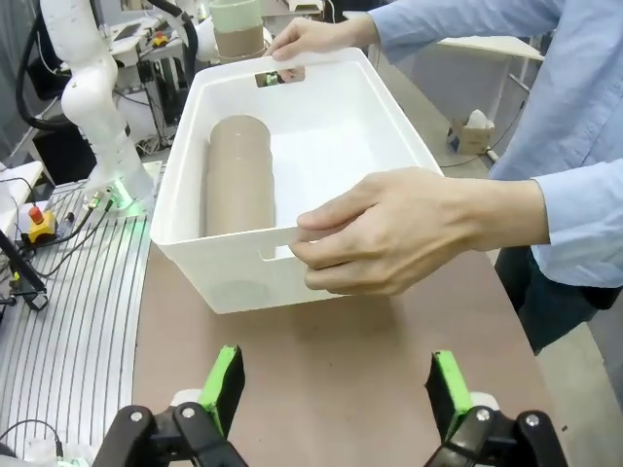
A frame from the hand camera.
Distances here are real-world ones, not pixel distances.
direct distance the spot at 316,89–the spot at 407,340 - 0.425 m
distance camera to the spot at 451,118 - 2.699 m
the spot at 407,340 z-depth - 0.483 m
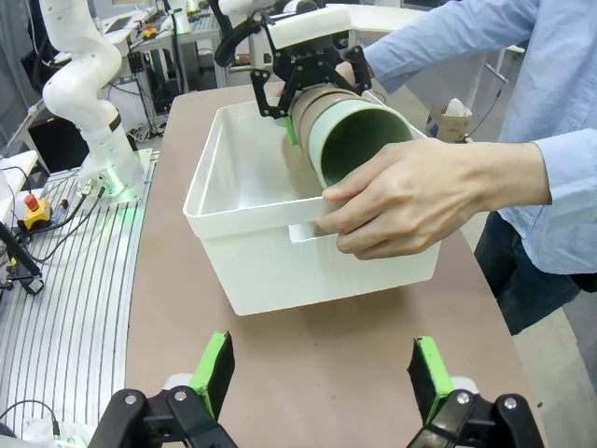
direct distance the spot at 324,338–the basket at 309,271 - 0.163 m
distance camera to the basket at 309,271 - 0.356 m
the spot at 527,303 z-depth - 0.650 m
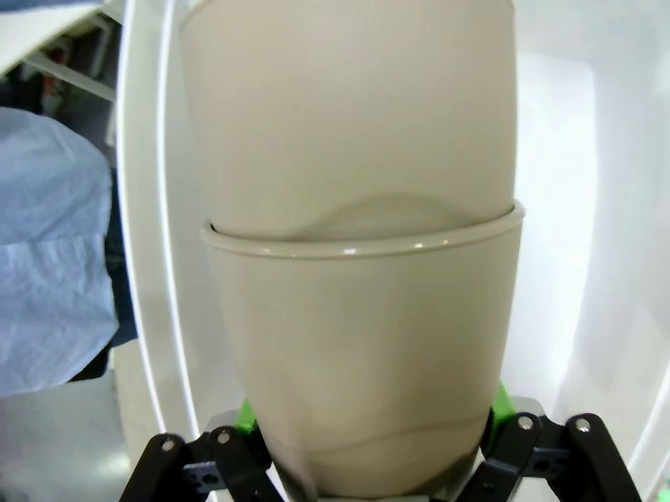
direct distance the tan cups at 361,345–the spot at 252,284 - 0.022 m
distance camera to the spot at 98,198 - 0.438 m
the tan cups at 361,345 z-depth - 0.066 m
